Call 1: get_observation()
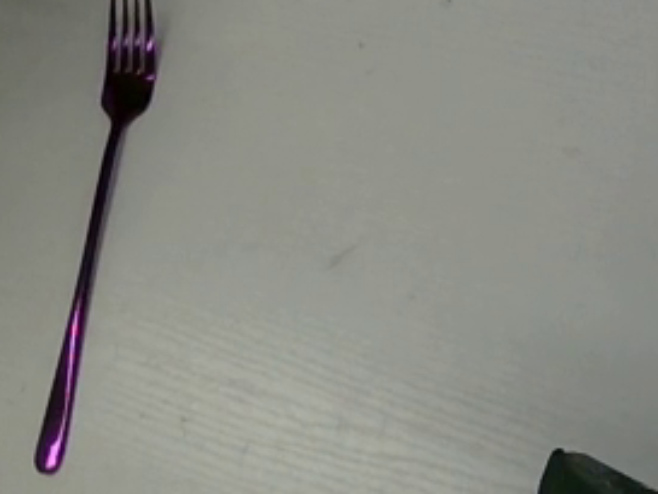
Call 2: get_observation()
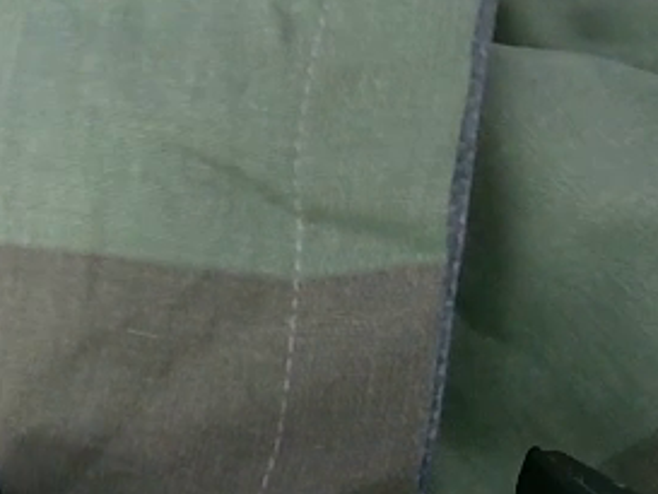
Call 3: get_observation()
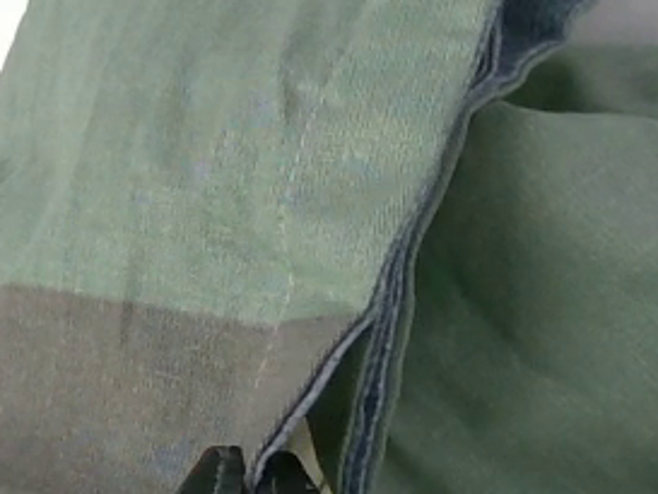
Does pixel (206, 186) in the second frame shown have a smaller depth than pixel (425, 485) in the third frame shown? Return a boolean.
True
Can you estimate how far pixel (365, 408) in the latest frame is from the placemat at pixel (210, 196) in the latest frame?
4.9 cm
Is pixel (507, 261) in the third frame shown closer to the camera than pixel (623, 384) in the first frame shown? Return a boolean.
True
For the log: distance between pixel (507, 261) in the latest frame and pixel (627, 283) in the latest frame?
2.0 cm
